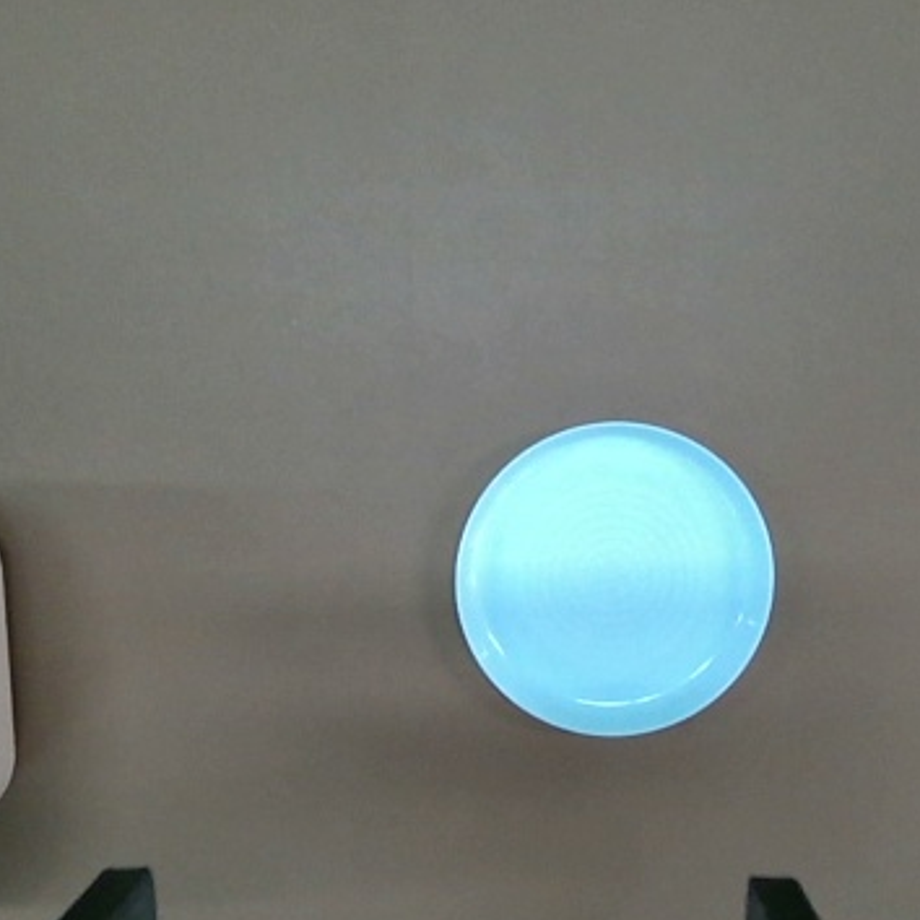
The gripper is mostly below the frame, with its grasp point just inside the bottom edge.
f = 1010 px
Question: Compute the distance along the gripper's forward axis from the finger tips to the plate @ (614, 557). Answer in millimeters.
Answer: 428 millimeters

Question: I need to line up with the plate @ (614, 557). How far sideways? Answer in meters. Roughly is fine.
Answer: Right: 0.07 meters

